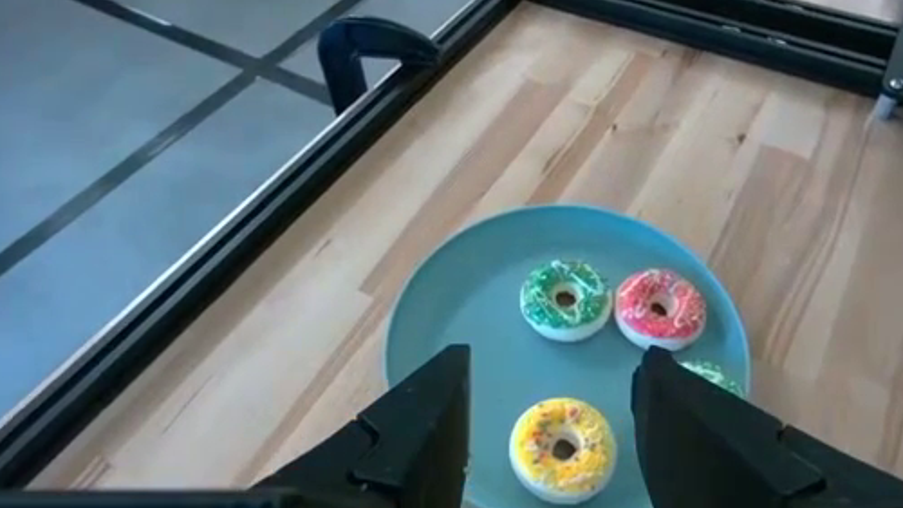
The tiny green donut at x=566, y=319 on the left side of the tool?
no
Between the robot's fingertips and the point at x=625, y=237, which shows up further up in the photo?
the point at x=625, y=237
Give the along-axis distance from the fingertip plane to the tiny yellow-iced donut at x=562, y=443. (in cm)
roughly 13.9 centimetres
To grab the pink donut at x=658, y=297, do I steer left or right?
right
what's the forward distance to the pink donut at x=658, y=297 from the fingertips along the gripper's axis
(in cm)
roughly 20.8 centimetres
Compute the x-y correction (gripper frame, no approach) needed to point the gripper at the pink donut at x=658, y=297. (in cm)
right by 7.3 centimetres and down by 6.8 centimetres
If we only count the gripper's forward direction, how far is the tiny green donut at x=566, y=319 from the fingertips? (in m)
roughly 0.193 metres
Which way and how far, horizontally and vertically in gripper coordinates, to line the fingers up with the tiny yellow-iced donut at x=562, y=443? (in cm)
right by 1.6 centimetres and down by 11.5 centimetres
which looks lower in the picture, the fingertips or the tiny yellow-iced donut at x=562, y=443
the tiny yellow-iced donut at x=562, y=443
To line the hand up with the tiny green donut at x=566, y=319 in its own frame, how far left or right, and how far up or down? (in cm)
right by 2.1 centimetres and down by 7.4 centimetres
